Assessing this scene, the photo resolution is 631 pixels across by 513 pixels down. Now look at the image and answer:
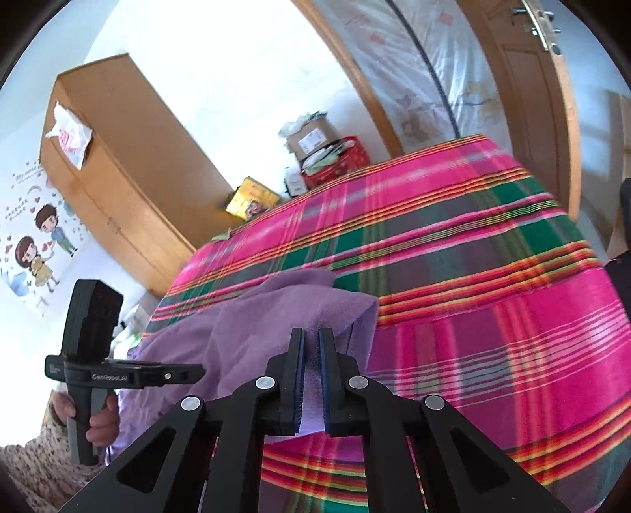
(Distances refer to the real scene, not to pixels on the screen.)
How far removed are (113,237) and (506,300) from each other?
5.633 ft

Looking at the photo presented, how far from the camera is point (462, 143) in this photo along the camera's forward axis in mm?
302

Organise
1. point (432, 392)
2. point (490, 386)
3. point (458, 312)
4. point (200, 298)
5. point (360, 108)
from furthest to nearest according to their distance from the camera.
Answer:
point (360, 108) → point (200, 298) → point (458, 312) → point (432, 392) → point (490, 386)

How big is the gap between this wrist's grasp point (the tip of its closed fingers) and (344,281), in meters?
0.116

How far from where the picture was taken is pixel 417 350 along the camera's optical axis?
0.488 feet

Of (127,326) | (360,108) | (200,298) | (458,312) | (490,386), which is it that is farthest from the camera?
(127,326)

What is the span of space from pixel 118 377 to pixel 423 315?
25.0 centimetres

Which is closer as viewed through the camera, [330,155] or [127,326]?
[330,155]

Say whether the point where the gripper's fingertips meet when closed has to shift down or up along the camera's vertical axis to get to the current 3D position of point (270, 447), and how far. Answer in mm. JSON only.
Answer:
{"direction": "down", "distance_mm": 100}

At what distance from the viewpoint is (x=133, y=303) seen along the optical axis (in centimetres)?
139.9

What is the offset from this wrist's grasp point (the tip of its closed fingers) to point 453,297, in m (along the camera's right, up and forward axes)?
(0.102, 0.017, 0.030)

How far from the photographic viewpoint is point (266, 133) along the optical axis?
114.3cm

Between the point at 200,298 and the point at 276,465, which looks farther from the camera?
the point at 200,298

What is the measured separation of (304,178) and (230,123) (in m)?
0.569

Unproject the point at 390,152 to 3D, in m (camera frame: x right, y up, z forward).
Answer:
(0.391, 0.615, 1.112)

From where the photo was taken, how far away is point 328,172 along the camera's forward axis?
99.2cm

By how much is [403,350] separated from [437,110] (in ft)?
4.982

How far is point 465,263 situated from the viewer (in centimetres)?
17.1

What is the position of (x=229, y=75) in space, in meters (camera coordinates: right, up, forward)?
(-0.446, 1.019, 0.905)

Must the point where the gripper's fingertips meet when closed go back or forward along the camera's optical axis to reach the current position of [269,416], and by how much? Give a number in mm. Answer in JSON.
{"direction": "back", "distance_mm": 61}

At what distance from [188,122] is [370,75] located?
1.103m

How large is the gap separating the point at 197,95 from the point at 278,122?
21.04 inches

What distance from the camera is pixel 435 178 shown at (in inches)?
10.76

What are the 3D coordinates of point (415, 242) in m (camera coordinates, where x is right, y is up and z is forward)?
(0.097, 0.027, 0.220)

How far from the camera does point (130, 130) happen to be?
0.812 metres

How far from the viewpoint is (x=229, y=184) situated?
1.427 meters

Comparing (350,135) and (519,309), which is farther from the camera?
(350,135)
